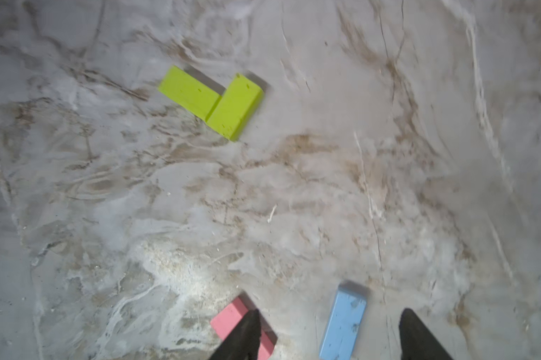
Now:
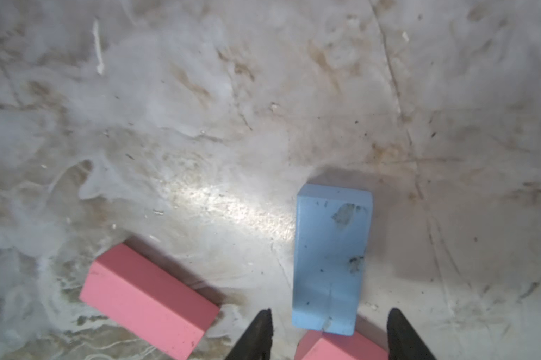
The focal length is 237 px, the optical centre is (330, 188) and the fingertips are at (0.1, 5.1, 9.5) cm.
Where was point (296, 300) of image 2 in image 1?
[325, 342]
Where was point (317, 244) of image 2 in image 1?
[341, 314]
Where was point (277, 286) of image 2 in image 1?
[309, 337]
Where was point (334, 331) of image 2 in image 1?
out of view
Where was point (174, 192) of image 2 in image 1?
[277, 276]
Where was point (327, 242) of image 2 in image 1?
[345, 314]
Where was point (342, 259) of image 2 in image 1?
[350, 324]
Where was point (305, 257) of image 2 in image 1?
[334, 319]
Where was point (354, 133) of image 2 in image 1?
[362, 270]
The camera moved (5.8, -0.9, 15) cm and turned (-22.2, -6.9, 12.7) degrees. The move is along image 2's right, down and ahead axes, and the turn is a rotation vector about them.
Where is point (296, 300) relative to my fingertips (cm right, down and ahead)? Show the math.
In image 1: (325, 342)
Lens distortion: small
Corrected for the turn = (325, 342) rotated by (22.2, 6.9, -12.7) degrees = (372, 230)
Shift in x = 372 - 296 = 76 px
Pixels from centre = 372 - 330 = 42 px
Depth = (focal length * move right - pixels from centre * move ahead) / shift = (237 * 5.8 - 42 * 15) / 76 = (1374.6 - 630) / 76 = 744.6 / 76 = 9.8 cm
Right of the camera ~ -1.4 cm
Down from the camera ~ 4.3 cm
Offset = (right, down, depth) - fingertips = (-1.4, 4.3, 9.8) - (0.1, 5.1, 9.5) = (-1.5, -0.8, 0.3) cm
Would the fingertips close on that exact spot? maybe
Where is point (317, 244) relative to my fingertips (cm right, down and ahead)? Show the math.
In image 1: (341, 314)
Lens distortion: small
Corrected for the turn = (341, 314) rotated by (22.2, 6.9, -12.7) degrees = (383, 206)
Shift in x = 383 - 317 = 66 px
Pixels from centre = 383 - 330 = 53 px
Depth = (focal length * move right - pixels from centre * move ahead) / shift = (237 * 5.8 - 53 * 15) / 66 = (1374.6 - 795) / 66 = 579.6 / 66 = 8.8 cm
Right of the camera ~ -0.5 cm
Down from the camera ~ 1.9 cm
Offset = (right, down, depth) - fingertips = (-0.5, 1.9, 8.8) - (0.1, 5.1, 9.5) = (-0.6, -3.2, -0.7) cm
Would the fingertips close on that exact spot? no
